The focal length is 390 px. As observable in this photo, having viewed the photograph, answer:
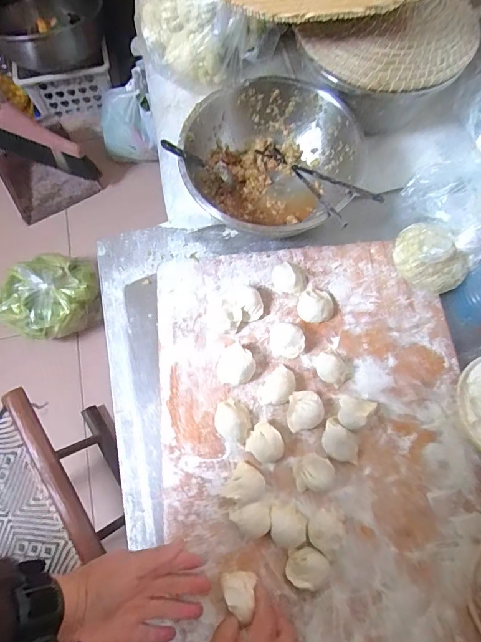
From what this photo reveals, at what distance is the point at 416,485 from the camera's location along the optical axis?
1.511ft

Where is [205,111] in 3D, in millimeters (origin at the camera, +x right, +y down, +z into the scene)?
(-50, -303, 570)

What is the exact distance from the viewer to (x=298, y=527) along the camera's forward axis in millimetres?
435

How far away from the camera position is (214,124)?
0.597 m

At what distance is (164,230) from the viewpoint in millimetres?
609

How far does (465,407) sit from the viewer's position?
0.456 metres

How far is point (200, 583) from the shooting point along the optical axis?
41.9 centimetres

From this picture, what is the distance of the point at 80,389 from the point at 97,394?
0.048 metres

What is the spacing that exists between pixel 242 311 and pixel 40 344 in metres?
0.708

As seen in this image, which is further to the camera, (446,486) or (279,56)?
(279,56)

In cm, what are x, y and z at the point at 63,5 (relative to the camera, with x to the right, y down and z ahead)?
(-48.9, -86.9, 108.3)

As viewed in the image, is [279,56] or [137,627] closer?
[137,627]

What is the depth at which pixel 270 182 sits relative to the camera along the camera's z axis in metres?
0.620

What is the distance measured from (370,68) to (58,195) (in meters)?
0.943

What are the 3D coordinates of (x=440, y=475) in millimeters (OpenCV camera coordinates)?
(238, 183, 466)

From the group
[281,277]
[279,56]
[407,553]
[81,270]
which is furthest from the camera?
[81,270]

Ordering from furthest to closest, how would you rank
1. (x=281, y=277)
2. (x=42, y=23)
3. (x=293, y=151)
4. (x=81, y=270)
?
(x=42, y=23)
(x=81, y=270)
(x=293, y=151)
(x=281, y=277)

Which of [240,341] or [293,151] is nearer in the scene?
[240,341]

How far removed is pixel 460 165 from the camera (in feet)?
1.856

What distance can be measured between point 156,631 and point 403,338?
0.438 metres

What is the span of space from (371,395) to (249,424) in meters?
0.159

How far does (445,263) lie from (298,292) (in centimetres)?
19.3

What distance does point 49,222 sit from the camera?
112.9cm
